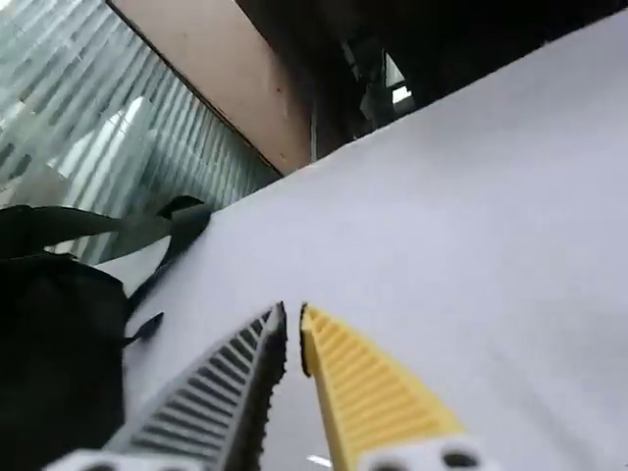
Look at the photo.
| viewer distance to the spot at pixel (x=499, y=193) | 10.8 in. |
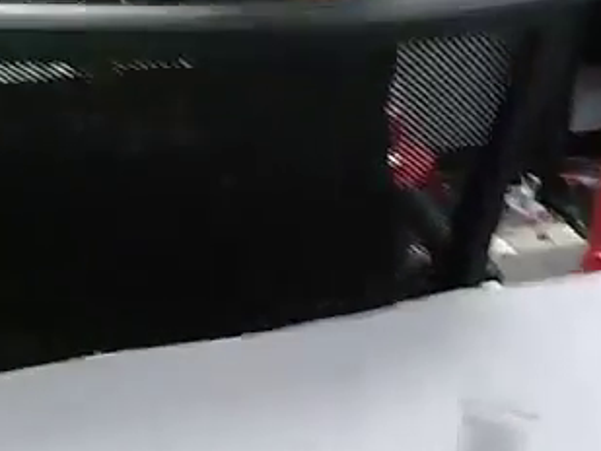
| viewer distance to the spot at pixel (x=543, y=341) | 19.2 in. |
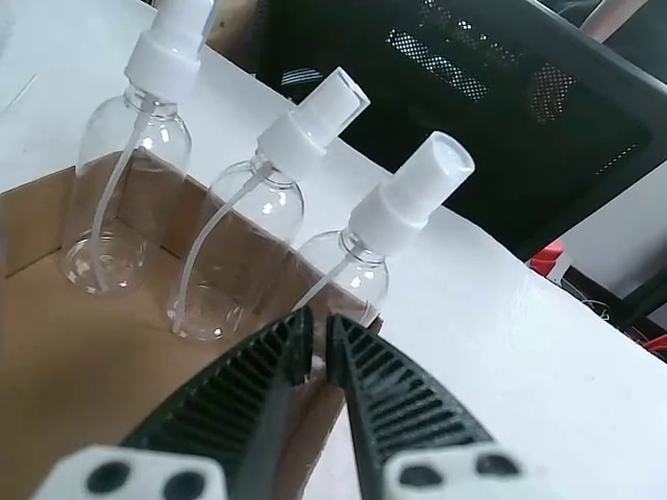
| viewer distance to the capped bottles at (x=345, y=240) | 7.3 in. |
